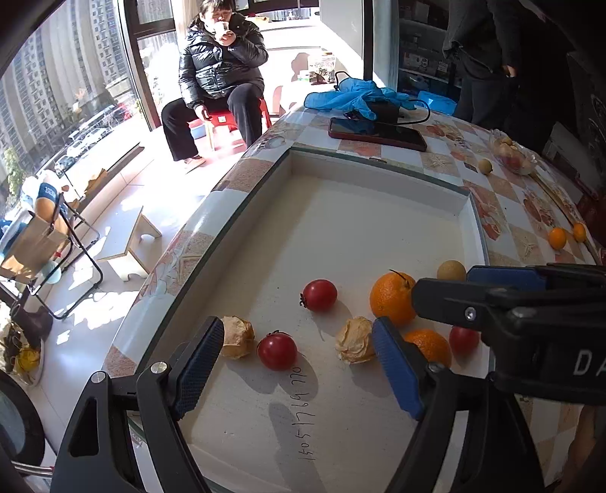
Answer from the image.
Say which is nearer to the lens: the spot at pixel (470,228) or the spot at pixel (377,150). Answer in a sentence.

The nearer one is the spot at pixel (470,228).

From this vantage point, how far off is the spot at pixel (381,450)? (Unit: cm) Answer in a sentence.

Its depth is about 10.0 centimetres.

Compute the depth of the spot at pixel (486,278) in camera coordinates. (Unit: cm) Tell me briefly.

11.3 centimetres, roughly.

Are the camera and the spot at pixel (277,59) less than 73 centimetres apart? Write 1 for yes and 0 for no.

0

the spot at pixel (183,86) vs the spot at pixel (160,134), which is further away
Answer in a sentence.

The more distant is the spot at pixel (160,134).

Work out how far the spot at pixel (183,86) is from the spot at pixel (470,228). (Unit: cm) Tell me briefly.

Straight line: 149.4 centimetres.

